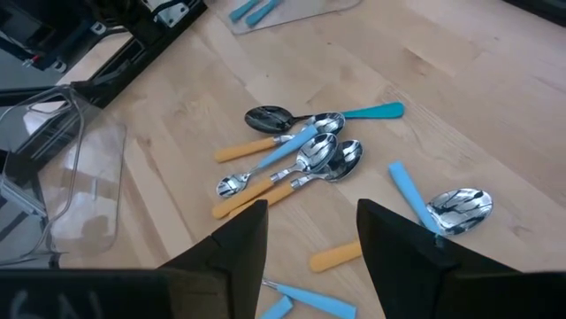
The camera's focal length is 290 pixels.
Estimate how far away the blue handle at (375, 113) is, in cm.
33.8
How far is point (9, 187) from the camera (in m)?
0.498
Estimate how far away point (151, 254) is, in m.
0.402
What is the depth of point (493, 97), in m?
0.310
